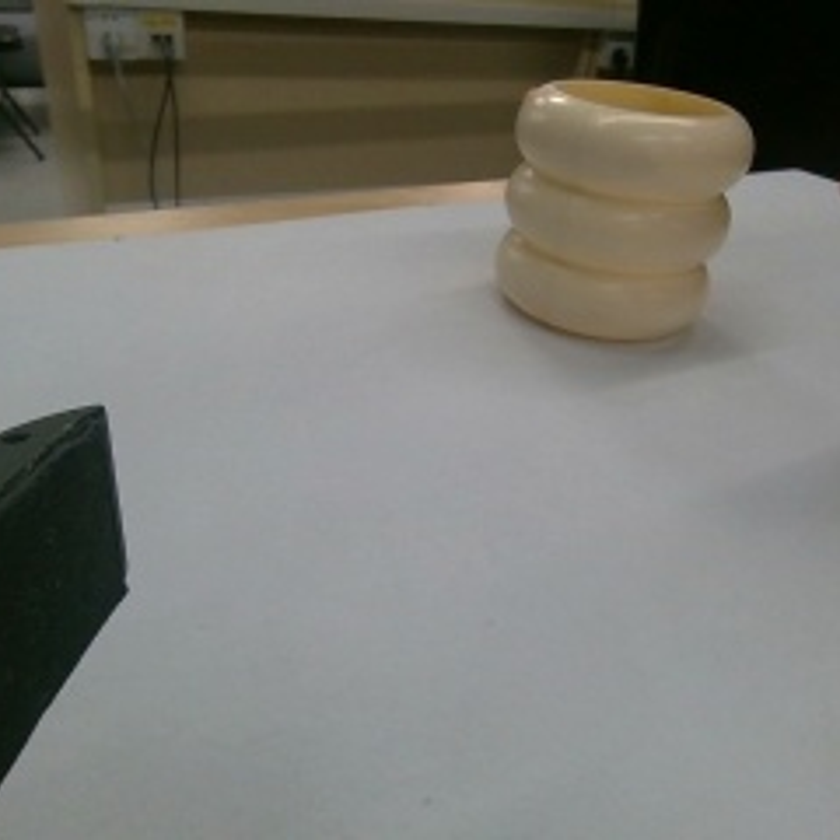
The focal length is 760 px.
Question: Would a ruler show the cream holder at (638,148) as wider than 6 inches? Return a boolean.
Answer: False

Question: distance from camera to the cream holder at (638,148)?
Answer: Approx. 0.302 metres

